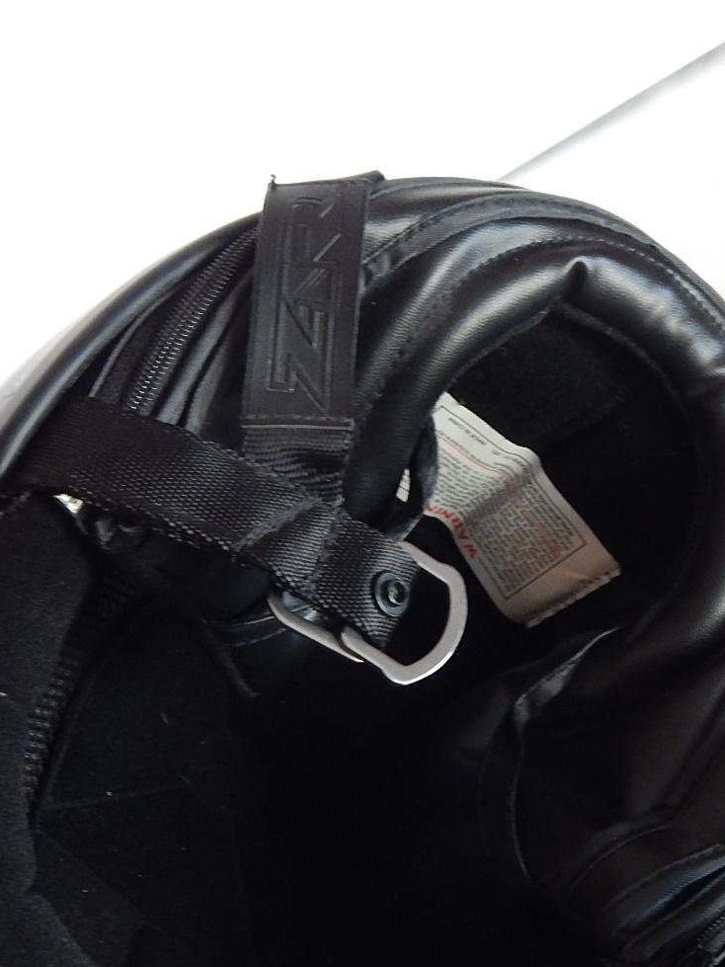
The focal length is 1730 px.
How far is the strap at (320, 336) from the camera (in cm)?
40.2
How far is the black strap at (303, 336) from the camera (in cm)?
40.2
